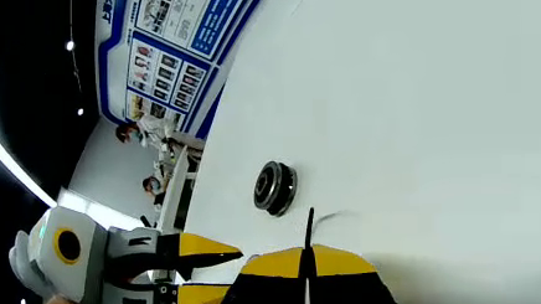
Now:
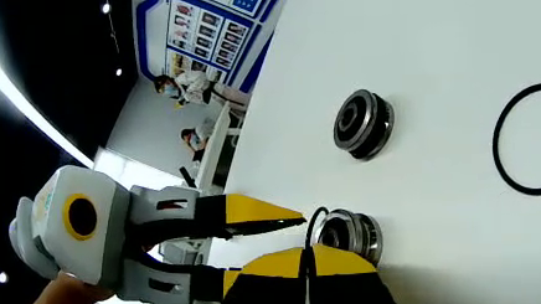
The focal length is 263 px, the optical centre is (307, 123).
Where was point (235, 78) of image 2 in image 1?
[192, 122]
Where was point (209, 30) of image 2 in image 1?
[167, 72]
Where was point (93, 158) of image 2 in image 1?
[56, 198]
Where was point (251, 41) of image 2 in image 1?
[208, 84]
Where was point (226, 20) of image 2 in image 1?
[184, 63]
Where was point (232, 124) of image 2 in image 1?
[191, 168]
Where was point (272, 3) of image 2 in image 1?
[228, 46]
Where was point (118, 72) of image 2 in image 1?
[80, 112]
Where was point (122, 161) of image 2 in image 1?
[84, 203]
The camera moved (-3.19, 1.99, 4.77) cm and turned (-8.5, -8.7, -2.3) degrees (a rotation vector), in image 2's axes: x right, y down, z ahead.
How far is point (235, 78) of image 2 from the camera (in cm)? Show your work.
Match in image 1: (192, 122)
Lens distortion: too large to triangulate
Estimated depth ≈ 375.0 cm
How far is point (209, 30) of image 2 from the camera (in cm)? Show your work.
Match in image 1: (167, 72)
Lens distortion: too large to triangulate
Estimated depth ≈ 294.9 cm
